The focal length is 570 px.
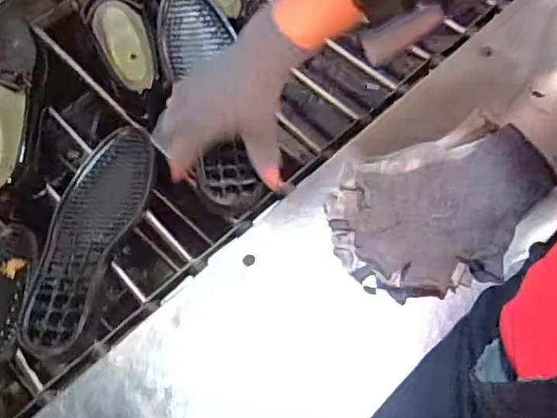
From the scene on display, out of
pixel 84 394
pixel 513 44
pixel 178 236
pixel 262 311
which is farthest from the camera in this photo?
pixel 513 44

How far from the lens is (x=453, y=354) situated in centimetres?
46.2

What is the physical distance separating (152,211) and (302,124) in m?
0.249

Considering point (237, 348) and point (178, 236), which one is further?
point (178, 236)

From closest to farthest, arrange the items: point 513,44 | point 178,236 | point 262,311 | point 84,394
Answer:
point 84,394 → point 262,311 → point 178,236 → point 513,44

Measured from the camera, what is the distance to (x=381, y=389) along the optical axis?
0.506 meters

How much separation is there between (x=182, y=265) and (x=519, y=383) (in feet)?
1.179

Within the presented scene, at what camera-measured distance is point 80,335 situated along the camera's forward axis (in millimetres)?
547

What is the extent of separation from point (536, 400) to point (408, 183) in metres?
0.271

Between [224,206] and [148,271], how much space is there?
108 mm

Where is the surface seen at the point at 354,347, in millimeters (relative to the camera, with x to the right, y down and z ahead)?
(71, 131, 528)

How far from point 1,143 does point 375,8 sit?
40.9 cm

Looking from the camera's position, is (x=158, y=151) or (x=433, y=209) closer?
(x=433, y=209)

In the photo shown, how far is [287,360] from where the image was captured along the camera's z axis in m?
0.523

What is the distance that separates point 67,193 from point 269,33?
29.2cm

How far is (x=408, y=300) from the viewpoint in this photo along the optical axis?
0.531 metres

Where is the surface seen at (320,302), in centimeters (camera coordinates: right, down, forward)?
(4.0, 9.2, 54.4)

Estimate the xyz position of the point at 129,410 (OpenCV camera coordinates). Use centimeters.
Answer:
(-13.2, 17.9, 48.6)

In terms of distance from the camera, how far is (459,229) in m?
0.546

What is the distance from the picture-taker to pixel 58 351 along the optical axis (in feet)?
1.762

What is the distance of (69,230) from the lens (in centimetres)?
61.0

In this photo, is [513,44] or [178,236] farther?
[513,44]

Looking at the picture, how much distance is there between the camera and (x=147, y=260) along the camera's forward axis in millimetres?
606
